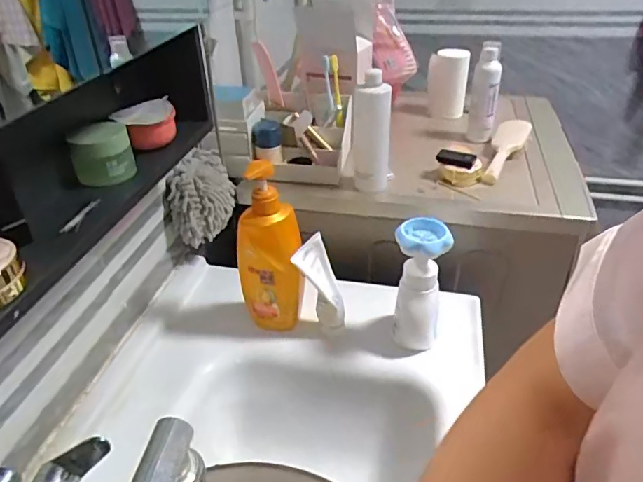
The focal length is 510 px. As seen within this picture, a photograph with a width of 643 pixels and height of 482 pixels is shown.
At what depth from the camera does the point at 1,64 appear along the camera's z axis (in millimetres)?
2230

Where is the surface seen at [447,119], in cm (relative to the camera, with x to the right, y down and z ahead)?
(28.2, -27.2, 113.8)

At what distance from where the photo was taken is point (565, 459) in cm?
33.2

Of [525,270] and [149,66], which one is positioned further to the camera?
[525,270]

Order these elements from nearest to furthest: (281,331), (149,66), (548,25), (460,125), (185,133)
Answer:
(149,66), (185,133), (281,331), (460,125), (548,25)

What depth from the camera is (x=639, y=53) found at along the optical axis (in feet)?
6.247

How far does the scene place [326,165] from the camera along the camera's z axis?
906mm

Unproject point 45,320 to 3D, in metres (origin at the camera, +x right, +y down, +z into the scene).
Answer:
(-0.317, 0.091, 0.583)

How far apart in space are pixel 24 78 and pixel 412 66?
77.45 inches

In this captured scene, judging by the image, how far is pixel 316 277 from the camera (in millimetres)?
737

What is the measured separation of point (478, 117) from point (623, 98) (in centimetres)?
136.5

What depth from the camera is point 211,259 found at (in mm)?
907

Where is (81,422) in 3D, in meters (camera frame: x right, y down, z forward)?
(-0.299, 0.227, 0.634)

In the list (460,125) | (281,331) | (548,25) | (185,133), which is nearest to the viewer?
(185,133)

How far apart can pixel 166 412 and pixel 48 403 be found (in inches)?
6.00

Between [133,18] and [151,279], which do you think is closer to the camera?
[151,279]

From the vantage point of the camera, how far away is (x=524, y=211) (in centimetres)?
84.2

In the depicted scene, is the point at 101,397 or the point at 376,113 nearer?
the point at 101,397

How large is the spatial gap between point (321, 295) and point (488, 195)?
36.3 cm

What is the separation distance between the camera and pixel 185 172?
2.625 ft

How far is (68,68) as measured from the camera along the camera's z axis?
2.160m

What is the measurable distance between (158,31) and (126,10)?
13.1cm

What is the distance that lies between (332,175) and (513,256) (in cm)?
34.2
